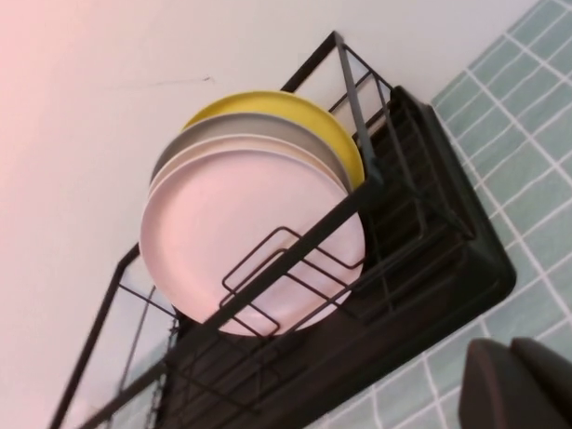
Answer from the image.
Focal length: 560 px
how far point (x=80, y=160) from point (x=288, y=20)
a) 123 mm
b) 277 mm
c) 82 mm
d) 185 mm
b
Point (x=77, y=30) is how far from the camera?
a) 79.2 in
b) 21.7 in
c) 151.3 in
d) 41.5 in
b
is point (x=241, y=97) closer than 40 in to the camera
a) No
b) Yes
b
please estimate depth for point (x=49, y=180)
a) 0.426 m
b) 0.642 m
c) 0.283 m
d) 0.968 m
b
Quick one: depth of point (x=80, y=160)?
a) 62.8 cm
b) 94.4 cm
a
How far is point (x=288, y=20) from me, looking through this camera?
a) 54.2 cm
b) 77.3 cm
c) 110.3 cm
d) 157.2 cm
a
